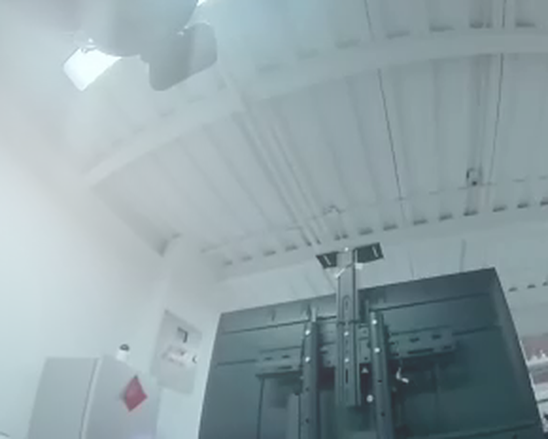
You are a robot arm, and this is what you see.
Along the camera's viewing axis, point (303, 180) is 2.5 m out.
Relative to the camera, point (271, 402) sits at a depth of 0.9 m.
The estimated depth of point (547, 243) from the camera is 2.3 m.
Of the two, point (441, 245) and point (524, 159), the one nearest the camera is point (524, 159).
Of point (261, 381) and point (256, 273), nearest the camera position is point (261, 381).
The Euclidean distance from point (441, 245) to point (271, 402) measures 2.5 m.
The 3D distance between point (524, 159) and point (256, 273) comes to 2.8 m.
